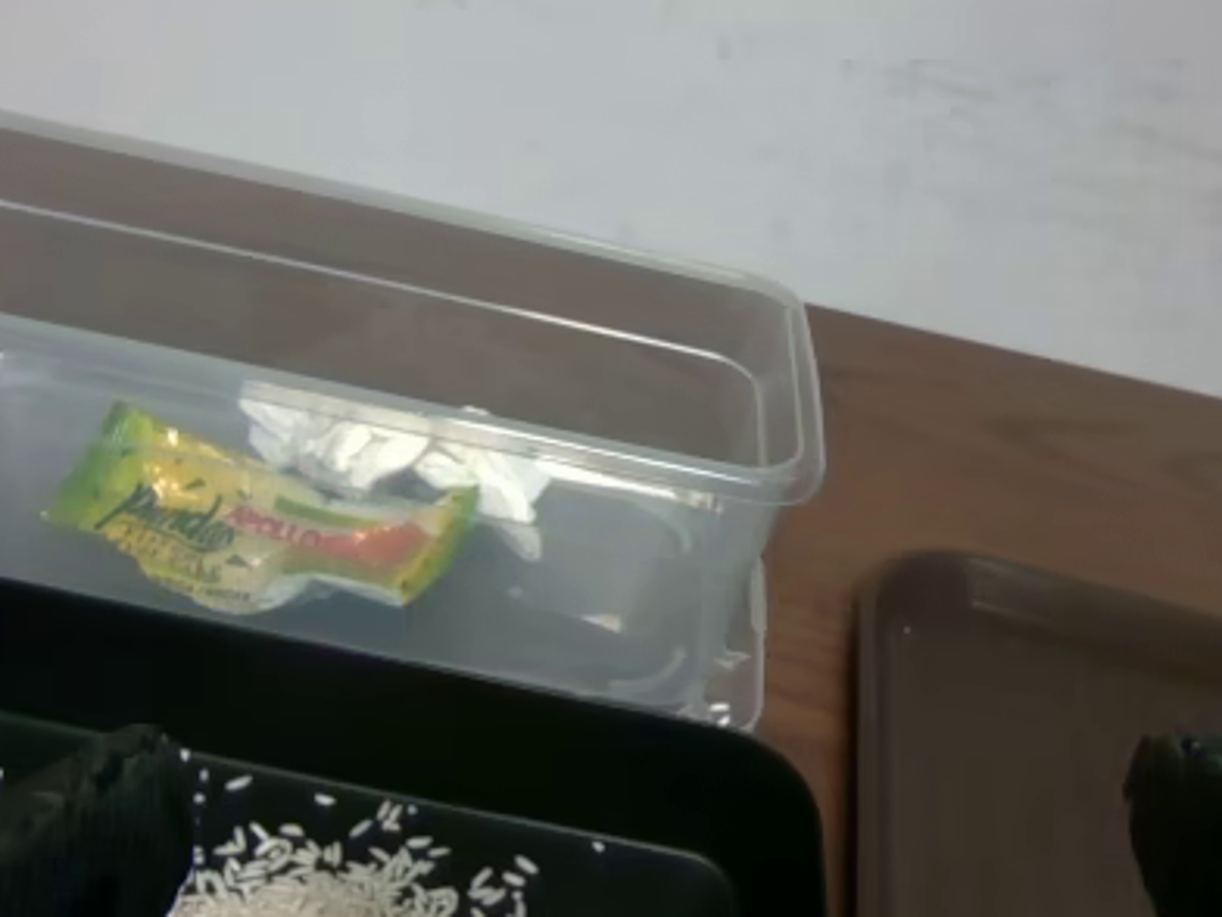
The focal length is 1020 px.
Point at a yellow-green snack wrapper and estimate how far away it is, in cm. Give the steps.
Position in the image: (226, 528)
Opposite edges: (62, 480), (441, 572)
Apparent size = √((441 - 62)² + (572 - 480)²) = 390 px
Real size ≈ 10.4 cm
Distance = focal length · real size / apparent size = 1020 · 10.4 / 390 = 27.2 cm
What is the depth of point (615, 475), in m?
0.262
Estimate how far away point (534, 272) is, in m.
0.364
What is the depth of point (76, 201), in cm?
35.6
